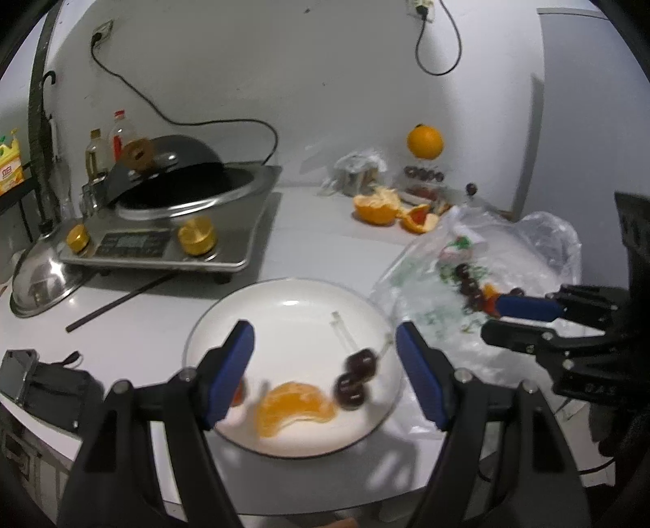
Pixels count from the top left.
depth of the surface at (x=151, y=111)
479 mm

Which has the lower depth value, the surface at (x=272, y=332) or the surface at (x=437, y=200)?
the surface at (x=272, y=332)

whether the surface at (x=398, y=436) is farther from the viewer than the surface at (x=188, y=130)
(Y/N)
N

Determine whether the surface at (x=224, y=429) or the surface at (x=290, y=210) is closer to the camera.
the surface at (x=224, y=429)

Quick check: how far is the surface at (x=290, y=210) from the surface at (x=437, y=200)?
326 mm

